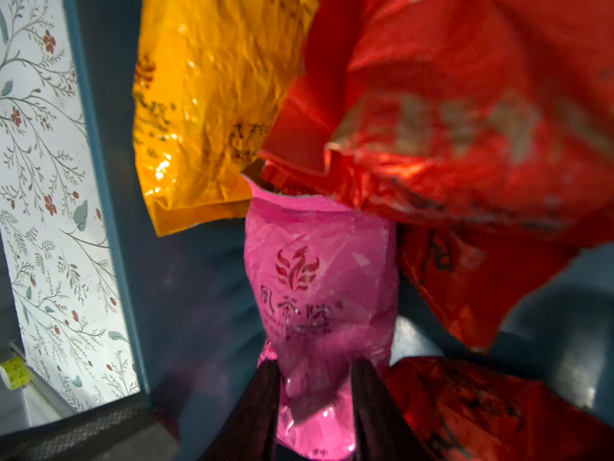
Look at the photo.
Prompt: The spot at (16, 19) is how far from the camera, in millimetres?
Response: 206 millimetres

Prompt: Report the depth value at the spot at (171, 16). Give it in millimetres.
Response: 62 millimetres

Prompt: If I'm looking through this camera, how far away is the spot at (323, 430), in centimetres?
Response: 9.1 centimetres

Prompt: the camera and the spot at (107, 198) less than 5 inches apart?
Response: Yep

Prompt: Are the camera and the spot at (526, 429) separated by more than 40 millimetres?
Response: Yep

